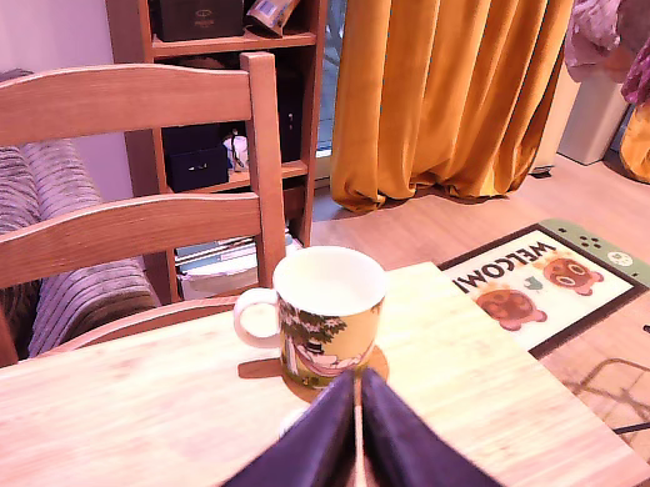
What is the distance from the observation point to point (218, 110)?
586mm

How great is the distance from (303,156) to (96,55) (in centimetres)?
53.9

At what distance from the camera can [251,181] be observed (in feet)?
2.125

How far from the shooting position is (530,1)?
178.7 centimetres

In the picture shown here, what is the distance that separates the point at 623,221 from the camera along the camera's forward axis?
7.112ft

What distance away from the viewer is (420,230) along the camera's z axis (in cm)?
201.4

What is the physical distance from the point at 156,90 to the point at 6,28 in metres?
0.895

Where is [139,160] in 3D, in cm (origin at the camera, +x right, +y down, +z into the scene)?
(-44.3, -19.8, 136.7)

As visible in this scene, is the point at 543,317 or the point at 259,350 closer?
the point at 259,350

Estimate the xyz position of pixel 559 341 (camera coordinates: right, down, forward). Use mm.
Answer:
(659, 276, 1573)

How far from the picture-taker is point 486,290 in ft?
5.712

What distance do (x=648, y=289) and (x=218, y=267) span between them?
1.364 m

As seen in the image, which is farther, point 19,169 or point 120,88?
point 19,169

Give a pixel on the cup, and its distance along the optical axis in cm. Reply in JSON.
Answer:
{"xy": [328, 314], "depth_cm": 37.0}

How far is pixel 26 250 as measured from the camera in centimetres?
54.5

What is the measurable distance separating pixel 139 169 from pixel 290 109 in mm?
399

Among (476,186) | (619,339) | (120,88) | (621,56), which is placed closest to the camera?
(120,88)

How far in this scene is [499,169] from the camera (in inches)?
86.32
